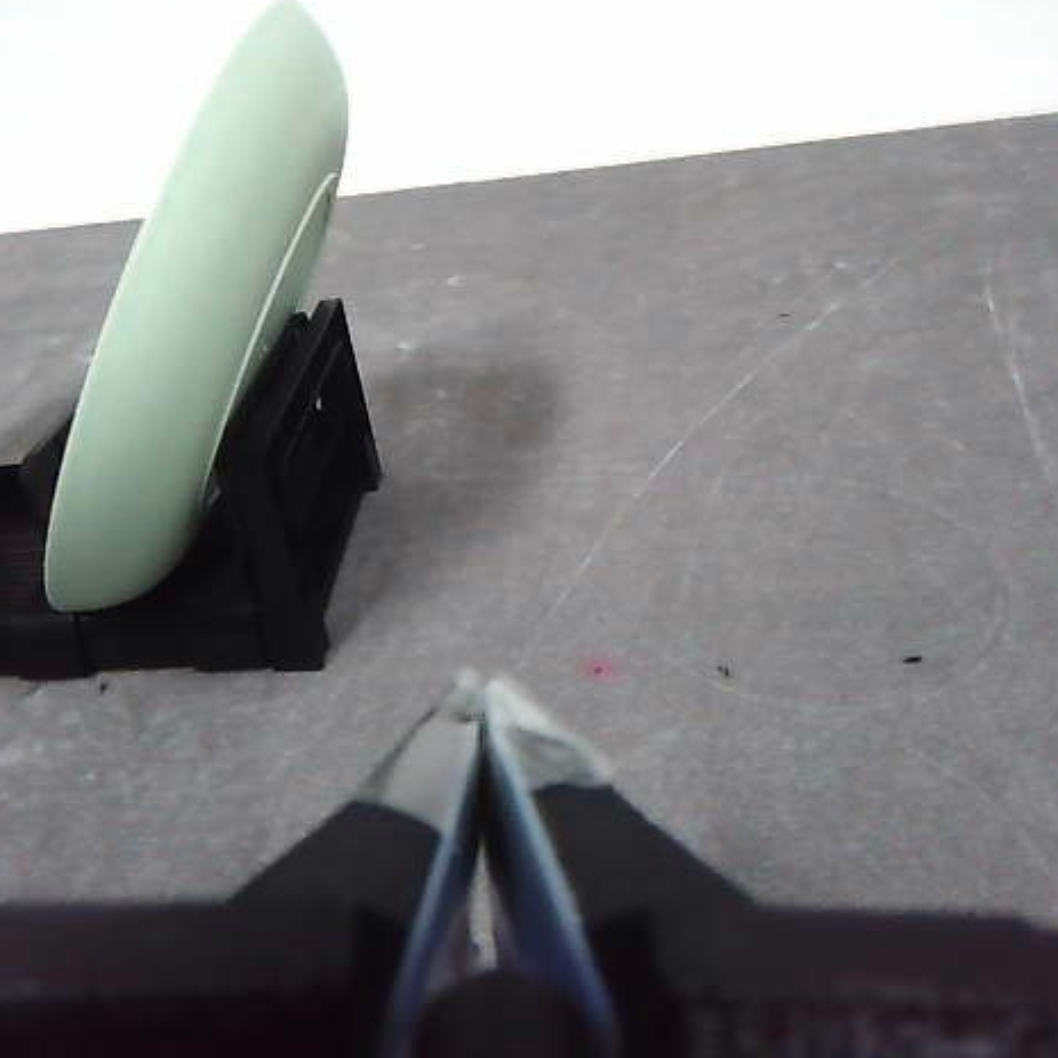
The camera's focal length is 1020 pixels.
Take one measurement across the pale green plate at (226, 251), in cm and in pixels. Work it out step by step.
Physical span ≈ 17.9 cm
Edge pixels: (64, 608), (323, 39)
Span in the image = sqrt((323 - 64)^2 + (608 - 39)^2) = 625 px
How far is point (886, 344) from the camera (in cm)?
45.3
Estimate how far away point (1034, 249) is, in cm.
51.5
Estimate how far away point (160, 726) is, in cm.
31.4
